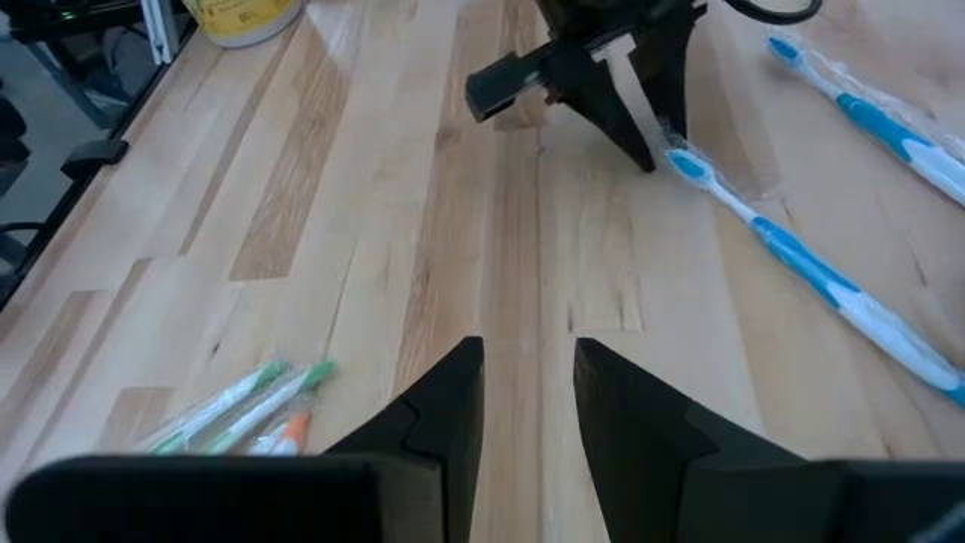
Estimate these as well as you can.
Sharing only one half of the picture, right or left, which half would mostly show the handle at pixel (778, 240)? Return JSON. Answer: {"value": "right"}
In the camera image, with column numbers increasing leftward, does the handle have a smaller or larger column number than the gripper? Return JSON. Answer: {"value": "smaller"}
